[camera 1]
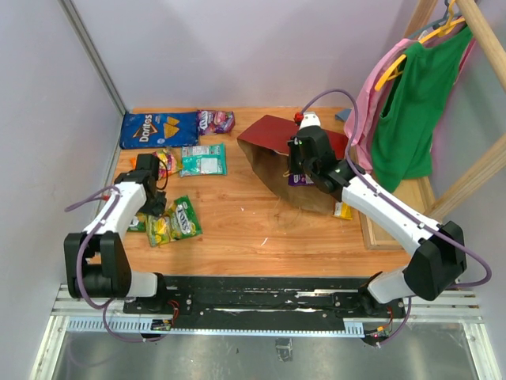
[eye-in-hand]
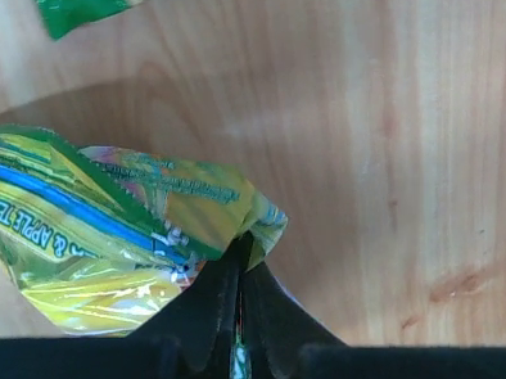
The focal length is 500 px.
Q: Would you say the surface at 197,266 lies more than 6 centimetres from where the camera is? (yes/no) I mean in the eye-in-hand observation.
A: yes
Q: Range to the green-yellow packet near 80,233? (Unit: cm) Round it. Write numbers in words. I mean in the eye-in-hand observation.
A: fourteen centimetres
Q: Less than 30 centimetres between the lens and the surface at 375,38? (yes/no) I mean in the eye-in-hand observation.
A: yes
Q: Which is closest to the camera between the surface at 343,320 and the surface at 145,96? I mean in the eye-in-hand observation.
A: the surface at 145,96
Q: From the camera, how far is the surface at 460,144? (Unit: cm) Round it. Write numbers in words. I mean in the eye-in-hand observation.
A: twenty-one centimetres
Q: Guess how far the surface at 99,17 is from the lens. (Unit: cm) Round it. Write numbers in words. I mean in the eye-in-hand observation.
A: fourteen centimetres
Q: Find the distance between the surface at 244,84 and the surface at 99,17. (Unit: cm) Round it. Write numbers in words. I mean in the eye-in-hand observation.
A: six centimetres
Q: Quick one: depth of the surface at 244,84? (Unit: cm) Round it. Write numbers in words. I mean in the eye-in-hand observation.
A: eighteen centimetres
